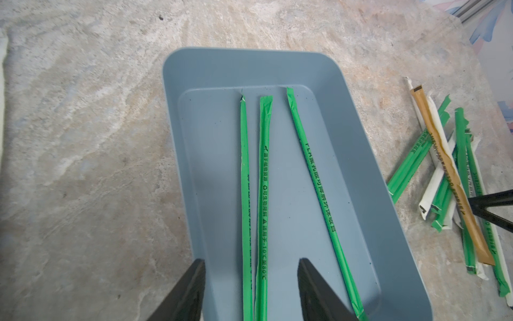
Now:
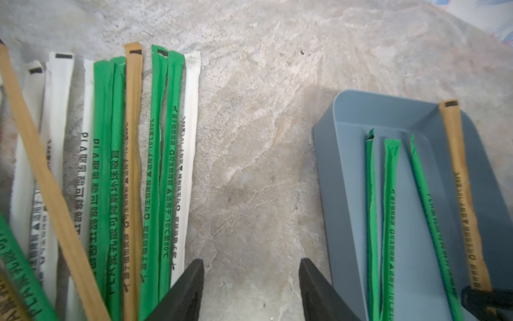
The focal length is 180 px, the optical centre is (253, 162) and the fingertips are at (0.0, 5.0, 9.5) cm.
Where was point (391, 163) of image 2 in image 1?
[265, 120]
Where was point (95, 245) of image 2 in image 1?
out of view
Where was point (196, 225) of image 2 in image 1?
[16, 232]
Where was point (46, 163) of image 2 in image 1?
out of view
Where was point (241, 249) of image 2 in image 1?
[85, 245]
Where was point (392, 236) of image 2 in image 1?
[265, 191]
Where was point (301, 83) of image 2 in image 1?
[160, 51]
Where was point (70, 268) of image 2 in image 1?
out of view
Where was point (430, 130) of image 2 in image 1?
[309, 82]
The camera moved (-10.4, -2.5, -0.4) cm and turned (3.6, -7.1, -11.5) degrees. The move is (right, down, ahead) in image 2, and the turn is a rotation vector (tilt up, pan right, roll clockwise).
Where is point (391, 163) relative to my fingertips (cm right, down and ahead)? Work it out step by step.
Same point in image 1: (265, 120)
Lens distortion: small
Corrected for the turn = (265, 120) rotated by (-3.6, 7.1, 11.5) degrees = (294, 137)
Shift in x = 294 - 391 = -97 px
Pixels from centre = 294 - 253 = 41 px
Depth = (focal length * move right - pixels from centre * move ahead) / shift = (180 * (-10.4) - 41 * (-0.4)) / (-97) = (-1872 - (-16.4)) / (-97) = -1855.6 / (-97) = 19.1 cm
Right of the camera = (x - centre x) * depth / focal length = (391 - 253) * 19.1 / 180 = 14.6 cm
Down from the camera = (y - centre y) * depth / focal length = (163 - 162) * 19.1 / 180 = 0.1 cm
From the fingertips = (right, down, depth) - fingertips = (14.6, 0.1, 19.1) - (0.0, 5.0, 9.5) = (14.6, -4.9, 9.6) cm
Would the fingertips close on that exact spot? no
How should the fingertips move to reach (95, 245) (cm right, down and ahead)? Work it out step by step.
Same point in image 1: out of view, so can't triangulate
Estimated depth ~ 11.7 cm
Right of the camera ~ -10.3 cm
Down from the camera ~ 5.1 cm
From the fingertips = (right, down, depth) - fingertips = (-10.3, 5.1, 11.7) - (0.0, 5.0, 9.5) = (-10.3, 0.1, 2.2) cm
Would the fingertips close on that exact spot? no
